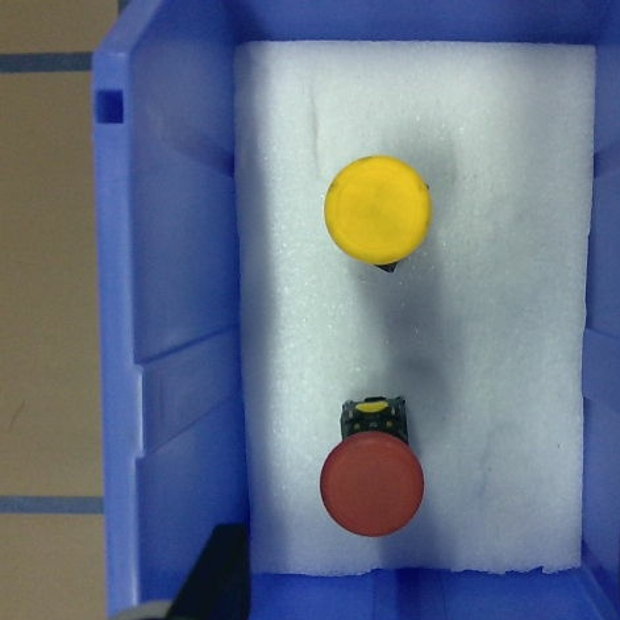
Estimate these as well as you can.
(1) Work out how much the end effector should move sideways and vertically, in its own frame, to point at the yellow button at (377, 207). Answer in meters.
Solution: Left by 0.015 meters, up by 0.090 meters
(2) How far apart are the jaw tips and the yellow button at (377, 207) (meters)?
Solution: Roughly 0.114 meters
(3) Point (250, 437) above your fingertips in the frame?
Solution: Yes
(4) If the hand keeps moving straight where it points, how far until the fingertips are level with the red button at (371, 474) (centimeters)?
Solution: Roughly 6.4 centimeters
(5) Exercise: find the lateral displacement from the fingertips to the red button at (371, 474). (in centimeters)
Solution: Left by 1.7 centimeters
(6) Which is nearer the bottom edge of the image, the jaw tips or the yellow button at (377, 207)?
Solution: The jaw tips
